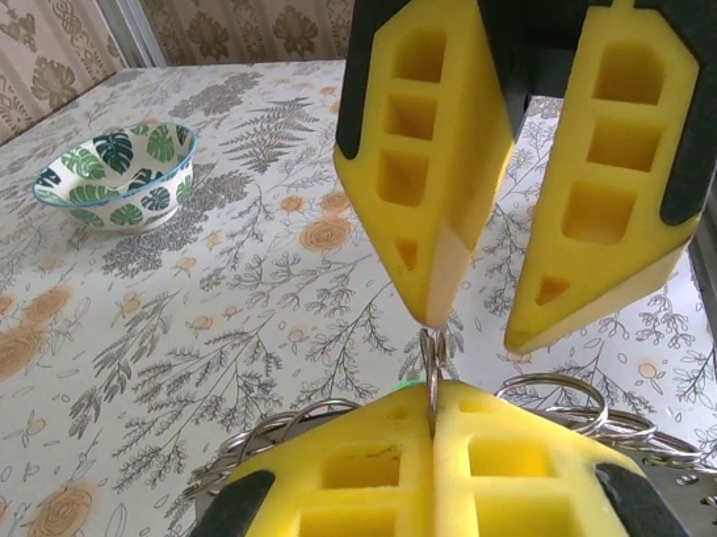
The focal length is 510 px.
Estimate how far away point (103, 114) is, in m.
0.623
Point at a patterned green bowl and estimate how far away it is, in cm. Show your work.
Pixel: (126, 179)
Endpoints: (47, 166), (191, 182)
Span in the image = sqrt((191 - 47)^2 + (182 - 166)^2) = 145 px
Actual span ≈ 11.8 cm
Distance from the camera = focal length * actual span / span in the image = 510 * 11.8 / 145 = 41.5 cm
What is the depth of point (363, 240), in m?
0.379
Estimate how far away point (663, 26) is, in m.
0.082
